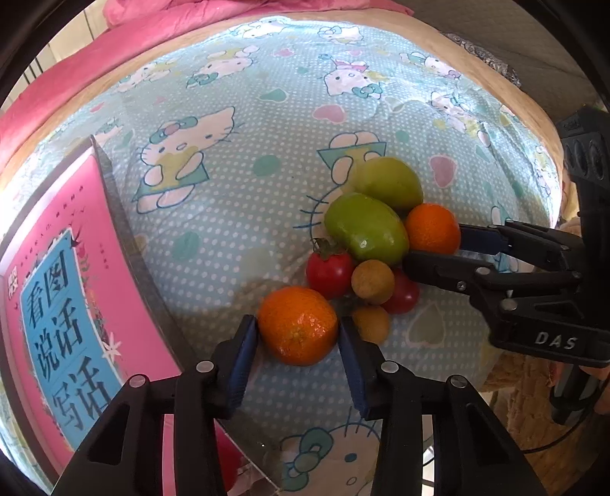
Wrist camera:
How wide must the gripper open to fit around the tangerine-like orange at pixel (297, 321)? 0.036m
depth from camera for the Hello Kitty bedsheet at pixel (231, 142) 0.171m
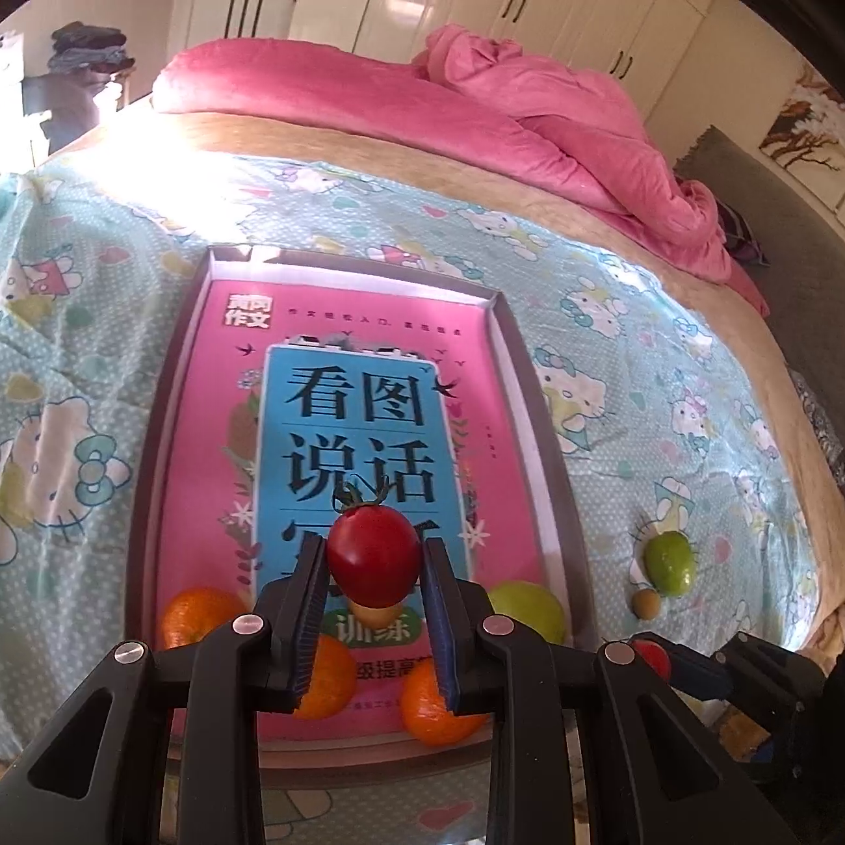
depth from camera for the red cherry tomato at pixel (373, 552) 0.108m
